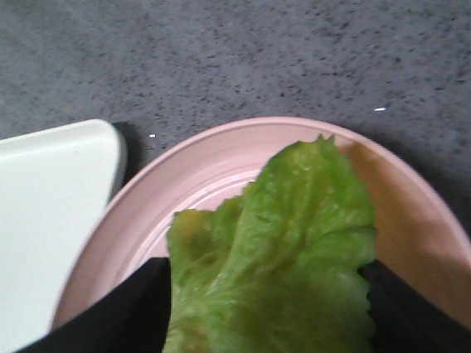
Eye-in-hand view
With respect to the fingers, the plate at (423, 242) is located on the right.
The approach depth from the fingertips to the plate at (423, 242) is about 2.9 cm.
